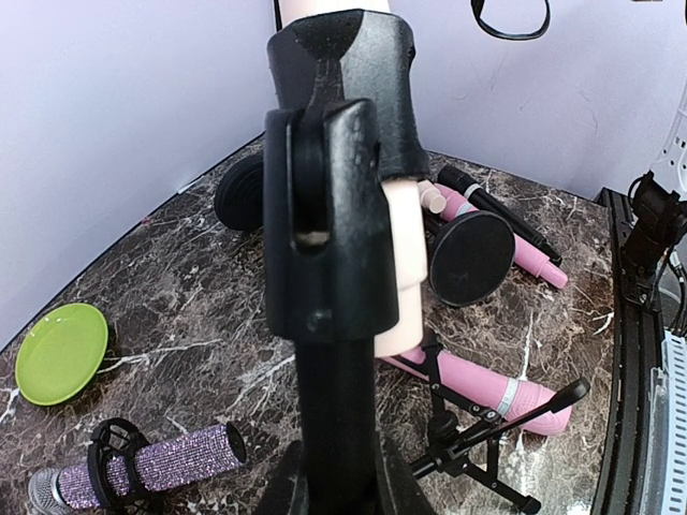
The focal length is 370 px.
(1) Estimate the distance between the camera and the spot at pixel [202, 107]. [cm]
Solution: 62.4
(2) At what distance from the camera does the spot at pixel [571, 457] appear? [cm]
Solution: 26.6
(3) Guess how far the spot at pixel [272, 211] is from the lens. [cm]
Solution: 6.5
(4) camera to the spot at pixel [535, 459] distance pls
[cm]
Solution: 27.2
